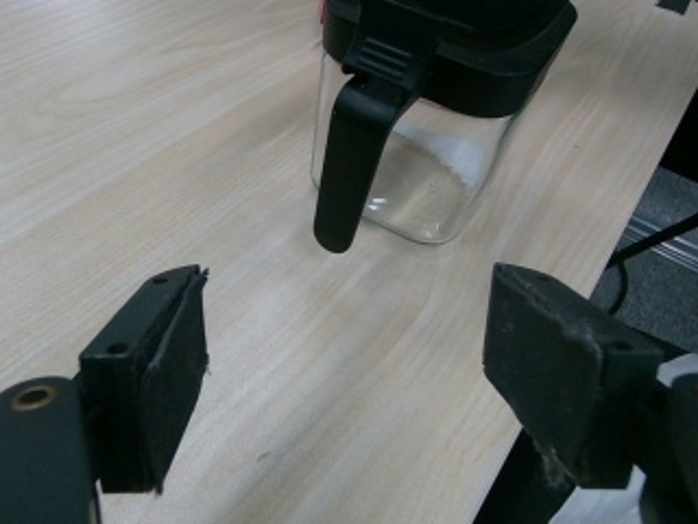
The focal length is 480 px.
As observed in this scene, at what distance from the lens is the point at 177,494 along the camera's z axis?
0.445ft

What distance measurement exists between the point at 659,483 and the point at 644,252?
3.972 ft

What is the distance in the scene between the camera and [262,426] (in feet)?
0.497

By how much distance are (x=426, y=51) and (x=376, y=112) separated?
23 millimetres

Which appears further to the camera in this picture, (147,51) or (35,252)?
(147,51)

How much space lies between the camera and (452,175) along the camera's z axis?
6.93 inches

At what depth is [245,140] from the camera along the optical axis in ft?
0.772

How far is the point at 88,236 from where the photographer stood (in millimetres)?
186

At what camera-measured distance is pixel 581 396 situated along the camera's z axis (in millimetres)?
74

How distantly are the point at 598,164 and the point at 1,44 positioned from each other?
34.4 centimetres

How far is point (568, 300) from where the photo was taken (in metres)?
0.086

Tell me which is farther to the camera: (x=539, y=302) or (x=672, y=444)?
(x=539, y=302)

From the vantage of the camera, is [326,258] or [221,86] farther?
[221,86]

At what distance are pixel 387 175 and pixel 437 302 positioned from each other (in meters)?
0.054

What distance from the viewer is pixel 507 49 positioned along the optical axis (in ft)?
0.482

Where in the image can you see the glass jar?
[415,164]

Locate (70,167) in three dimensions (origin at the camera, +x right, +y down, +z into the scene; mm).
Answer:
(-129, -44, 208)

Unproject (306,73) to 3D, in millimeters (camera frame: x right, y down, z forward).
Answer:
(-26, -112, 280)
